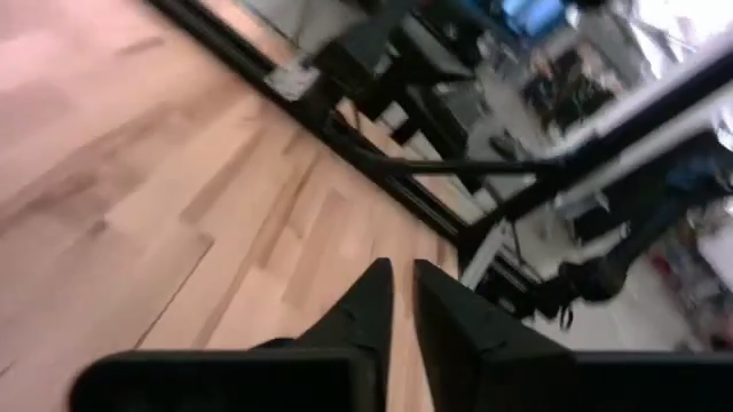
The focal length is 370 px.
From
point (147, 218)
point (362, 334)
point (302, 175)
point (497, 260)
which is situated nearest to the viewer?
point (362, 334)

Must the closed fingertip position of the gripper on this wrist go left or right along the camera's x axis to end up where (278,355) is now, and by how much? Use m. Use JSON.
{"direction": "left", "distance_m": 0.019}

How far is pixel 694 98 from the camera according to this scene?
1.547 ft

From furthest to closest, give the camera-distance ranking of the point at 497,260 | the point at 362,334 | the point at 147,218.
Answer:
1. the point at 497,260
2. the point at 147,218
3. the point at 362,334

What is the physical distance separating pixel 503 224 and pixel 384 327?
0.633 metres

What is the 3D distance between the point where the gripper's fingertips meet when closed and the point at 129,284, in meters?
0.294

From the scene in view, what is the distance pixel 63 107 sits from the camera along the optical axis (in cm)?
35.6

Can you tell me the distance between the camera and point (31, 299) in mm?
263

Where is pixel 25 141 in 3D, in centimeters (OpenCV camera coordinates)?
(-29.8, -5.9, 31.8)

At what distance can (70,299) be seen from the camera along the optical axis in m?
0.277

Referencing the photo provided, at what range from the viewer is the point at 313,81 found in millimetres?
580

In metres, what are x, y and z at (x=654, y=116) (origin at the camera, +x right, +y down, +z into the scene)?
(0.390, -0.128, 0.501)

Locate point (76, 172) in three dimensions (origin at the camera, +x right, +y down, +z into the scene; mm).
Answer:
(-264, -34, 331)

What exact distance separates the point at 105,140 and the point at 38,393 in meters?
0.232

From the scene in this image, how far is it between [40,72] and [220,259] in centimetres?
25.2

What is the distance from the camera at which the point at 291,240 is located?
450mm

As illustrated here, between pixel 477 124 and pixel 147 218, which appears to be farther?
pixel 477 124

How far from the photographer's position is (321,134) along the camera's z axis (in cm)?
60.9

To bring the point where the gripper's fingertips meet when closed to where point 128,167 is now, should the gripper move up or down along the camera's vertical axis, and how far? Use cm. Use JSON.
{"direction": "up", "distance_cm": 6.1}

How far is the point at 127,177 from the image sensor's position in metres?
0.359

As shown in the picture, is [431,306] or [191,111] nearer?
[431,306]

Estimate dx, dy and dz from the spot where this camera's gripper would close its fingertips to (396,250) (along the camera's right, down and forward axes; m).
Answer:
(0.033, 0.044, 0.469)

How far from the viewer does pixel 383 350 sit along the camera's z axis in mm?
64

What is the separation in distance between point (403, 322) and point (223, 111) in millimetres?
374

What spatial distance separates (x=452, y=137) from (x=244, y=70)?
18.99 inches

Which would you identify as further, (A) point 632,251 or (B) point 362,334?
(A) point 632,251

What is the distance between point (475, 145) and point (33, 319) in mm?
838
